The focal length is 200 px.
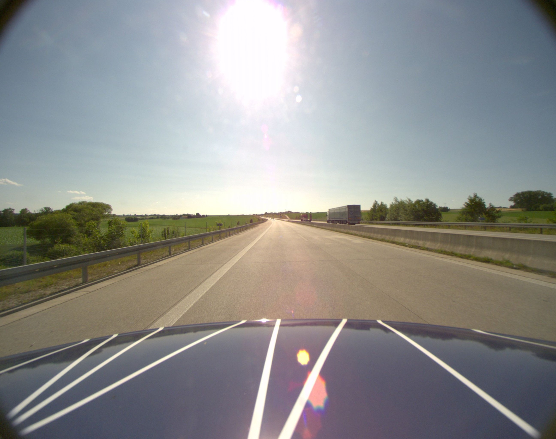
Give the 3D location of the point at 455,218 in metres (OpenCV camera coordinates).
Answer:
(22.87, -0.42, 25.35)

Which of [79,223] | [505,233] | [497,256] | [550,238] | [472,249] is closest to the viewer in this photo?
[497,256]

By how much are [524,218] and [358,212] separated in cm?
1899

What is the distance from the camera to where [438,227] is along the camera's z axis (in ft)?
84.9

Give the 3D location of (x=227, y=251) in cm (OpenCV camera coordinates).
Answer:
(-282, 162, 1071)

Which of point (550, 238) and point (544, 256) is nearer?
point (544, 256)

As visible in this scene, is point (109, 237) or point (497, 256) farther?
point (109, 237)

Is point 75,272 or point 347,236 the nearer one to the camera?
point 75,272

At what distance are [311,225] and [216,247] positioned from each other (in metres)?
27.2

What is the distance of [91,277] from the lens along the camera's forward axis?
6091 mm

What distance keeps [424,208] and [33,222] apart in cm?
7923

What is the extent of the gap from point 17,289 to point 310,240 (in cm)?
1315

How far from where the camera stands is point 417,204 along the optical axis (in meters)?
35.1

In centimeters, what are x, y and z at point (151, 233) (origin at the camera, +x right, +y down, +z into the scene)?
(-1099, 104, 1681)

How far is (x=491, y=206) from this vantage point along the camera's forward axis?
78.2ft

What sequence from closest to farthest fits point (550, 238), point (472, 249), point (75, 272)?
point (75, 272)
point (472, 249)
point (550, 238)

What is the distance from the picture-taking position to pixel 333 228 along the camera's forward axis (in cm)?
2376

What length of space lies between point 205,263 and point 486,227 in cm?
2481

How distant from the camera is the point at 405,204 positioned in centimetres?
3636

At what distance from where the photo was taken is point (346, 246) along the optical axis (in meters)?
10.9

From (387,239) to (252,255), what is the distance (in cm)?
838

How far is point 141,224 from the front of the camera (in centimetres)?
1574

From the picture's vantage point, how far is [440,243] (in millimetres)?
8132
